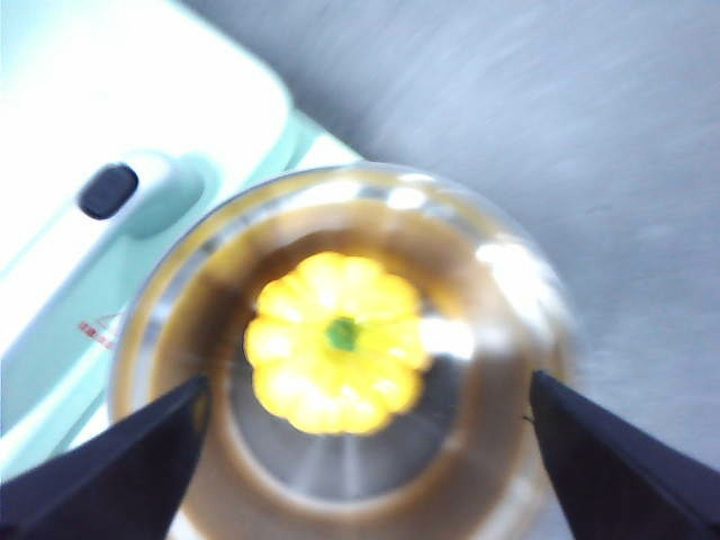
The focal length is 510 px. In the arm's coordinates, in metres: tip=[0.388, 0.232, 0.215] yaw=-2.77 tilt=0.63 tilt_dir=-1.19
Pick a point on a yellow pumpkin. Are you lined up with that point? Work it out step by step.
Yellow pumpkin: at (335, 341)
Spot straight below the gripper: (370, 394)
Gap right in the picture ≈ -0.014 m
Gap up in the picture ≈ 0.020 m
Picture right, in the arm's axes = (cos(yaw), sin(yaw)) = (cos(-2.77), sin(-2.77)) = (-0.932, -0.363)
Picture up, in the arm's axes = (-sin(yaw), cos(yaw)) = (0.363, -0.932)
Move = gap right · picture right + gap up · picture up = -0.014 · (-0.932, -0.363) + 0.020 · (0.363, -0.932) = (0.020, -0.014) m
Goal = tip + move = (0.388, 0.232) + (0.020, -0.014) = (0.408, 0.218) m
Distance to move = √(0.020² + (-0.014)²) = 0.024 m
Lined up (within 0.02 m)? 0.024 ≥ 0.02, so no
